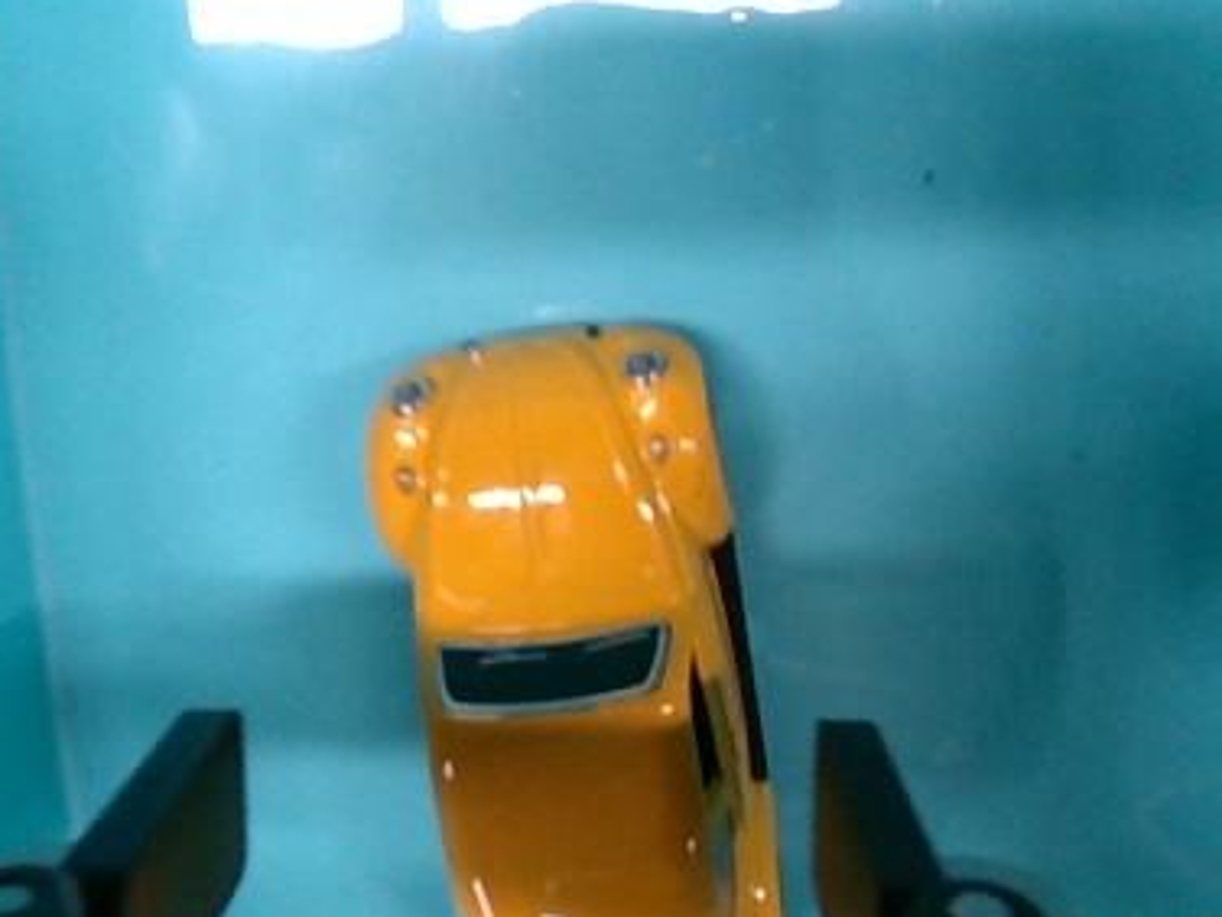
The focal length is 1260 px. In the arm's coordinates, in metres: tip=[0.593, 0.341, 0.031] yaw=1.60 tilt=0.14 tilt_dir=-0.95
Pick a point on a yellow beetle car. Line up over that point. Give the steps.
Yellow beetle car: at (576, 671)
Spot straight below the gripper: (529, 815)
Offset right in the picture ≈ 0.008 m
Offset up in the picture ≈ 0.022 m
Picture right, in the arm's axes = (cos(yaw), sin(yaw)) = (cos(1.60), sin(1.60)) = (-0.029, 1.000)
Picture up, in the arm's axes = (-sin(yaw), cos(yaw)) = (-1.000, -0.029)
Move = offset right * picture right + offset up * picture up = 0.008 * (-0.029, 1.000) + 0.022 * (-1.000, -0.029) = (-0.022, 0.007) m
Target = tip + move = (0.593, 0.341) + (-0.022, 0.007) = (0.571, 0.348) m
Length of the move = sqrt((-0.022)^2 + 0.007^2) = 0.023 m
Lined up before moving (within 0.02 m)? 0.023 >= 0.02, so no
